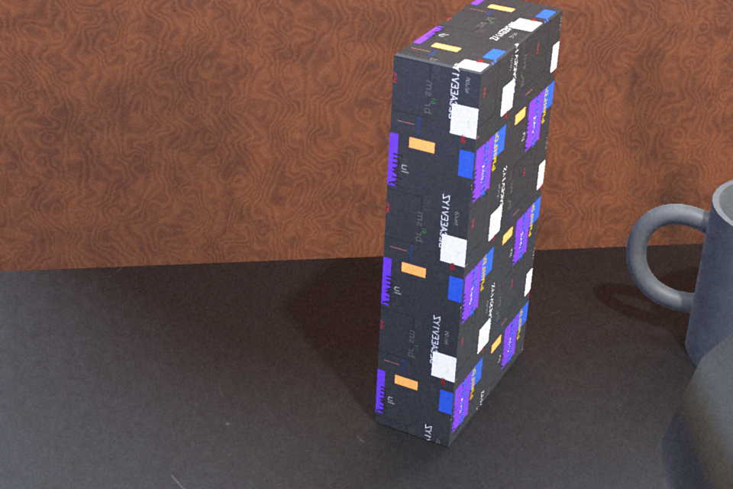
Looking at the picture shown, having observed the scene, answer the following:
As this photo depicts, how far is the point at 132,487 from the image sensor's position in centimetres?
53.1

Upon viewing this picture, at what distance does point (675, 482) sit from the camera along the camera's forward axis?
256mm

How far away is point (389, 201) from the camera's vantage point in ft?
1.710

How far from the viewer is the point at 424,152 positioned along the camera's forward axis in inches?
19.83

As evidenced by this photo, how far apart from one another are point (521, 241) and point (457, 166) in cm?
9.3

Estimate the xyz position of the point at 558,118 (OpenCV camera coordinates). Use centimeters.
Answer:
(11.9, -7.8, 79.2)

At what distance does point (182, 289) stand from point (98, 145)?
13.3 cm

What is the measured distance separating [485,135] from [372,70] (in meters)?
0.270

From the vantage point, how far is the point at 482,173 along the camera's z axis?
507mm

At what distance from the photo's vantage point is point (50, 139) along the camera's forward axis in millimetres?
749

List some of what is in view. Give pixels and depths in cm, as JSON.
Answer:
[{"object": "mug", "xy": [712, 273], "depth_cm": 60.4}]

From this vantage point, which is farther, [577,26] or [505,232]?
[577,26]

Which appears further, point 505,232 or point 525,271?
point 525,271

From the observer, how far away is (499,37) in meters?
0.511

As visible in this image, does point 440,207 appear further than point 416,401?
No

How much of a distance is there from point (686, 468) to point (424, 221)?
0.273 meters

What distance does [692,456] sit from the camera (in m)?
0.251

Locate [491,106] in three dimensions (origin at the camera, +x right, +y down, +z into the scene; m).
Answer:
(0.048, -0.053, 0.497)
